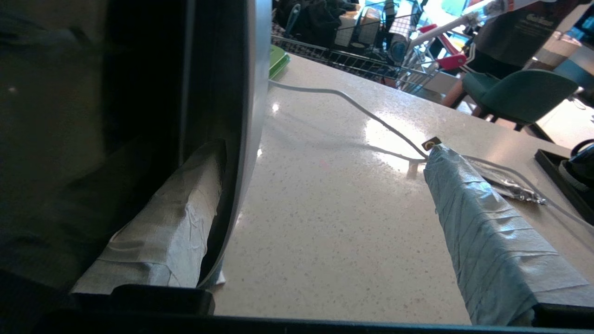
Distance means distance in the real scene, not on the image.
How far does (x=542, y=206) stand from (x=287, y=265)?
19.70 inches

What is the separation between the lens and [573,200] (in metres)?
0.56

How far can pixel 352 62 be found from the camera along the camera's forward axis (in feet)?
4.18

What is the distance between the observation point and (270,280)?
0.905ft

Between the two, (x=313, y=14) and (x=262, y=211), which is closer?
(x=262, y=211)

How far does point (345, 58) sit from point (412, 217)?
1.02 metres

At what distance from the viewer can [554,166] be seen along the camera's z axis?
628 mm

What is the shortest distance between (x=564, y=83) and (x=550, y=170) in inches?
64.02

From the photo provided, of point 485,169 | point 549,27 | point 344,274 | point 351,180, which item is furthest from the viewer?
point 549,27

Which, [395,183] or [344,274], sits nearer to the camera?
[344,274]

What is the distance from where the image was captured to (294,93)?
593mm

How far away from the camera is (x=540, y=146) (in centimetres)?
74.4

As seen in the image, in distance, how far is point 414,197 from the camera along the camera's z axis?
0.43 m

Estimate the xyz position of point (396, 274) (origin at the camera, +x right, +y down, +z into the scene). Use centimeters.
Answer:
(10.5, 11.5, 31.8)

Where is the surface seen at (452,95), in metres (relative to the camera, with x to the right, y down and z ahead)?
(1.459, -0.669, 2.804)

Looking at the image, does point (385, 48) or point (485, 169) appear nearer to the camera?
point (485, 169)

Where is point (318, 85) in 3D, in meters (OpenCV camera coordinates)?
(0.046, -0.180, 0.664)

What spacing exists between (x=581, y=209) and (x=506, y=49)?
7.734 ft

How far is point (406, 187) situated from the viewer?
449 millimetres

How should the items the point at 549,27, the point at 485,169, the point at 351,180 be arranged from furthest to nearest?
the point at 549,27
the point at 485,169
the point at 351,180

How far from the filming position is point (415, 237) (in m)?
0.37

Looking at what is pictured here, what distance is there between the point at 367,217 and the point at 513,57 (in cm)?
275.5

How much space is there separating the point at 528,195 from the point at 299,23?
3.503 ft
